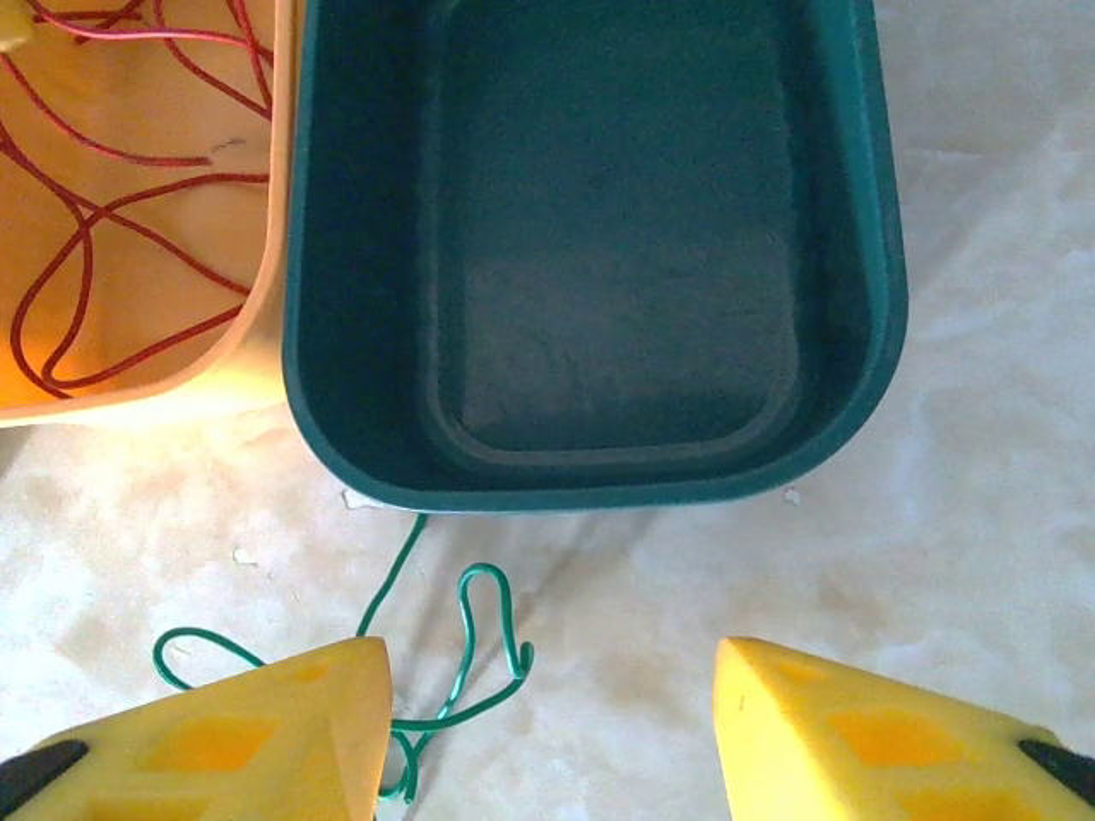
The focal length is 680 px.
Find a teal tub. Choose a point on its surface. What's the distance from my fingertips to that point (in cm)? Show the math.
Where the fingertips would meet: at (552, 672), depth ≈ 9.3 cm
Teal tub: at (866, 257), depth ≈ 16.5 cm
Ahead = object depth − fingertip depth = 16.5 − 9.3 = 7.2 cm
Right of the fingertips ≈ 7.8 cm
Down from the fingertips ≈ -7.5 cm
Distance = √(ahead² + right² + down²) = √(7.2² + 7.8² + (-7.5)²) = 13.0 cm
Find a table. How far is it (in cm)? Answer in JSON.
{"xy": [957, 513], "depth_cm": 19.9}
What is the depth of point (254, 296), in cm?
19.8
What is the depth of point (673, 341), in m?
0.23
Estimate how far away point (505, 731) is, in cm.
22.0
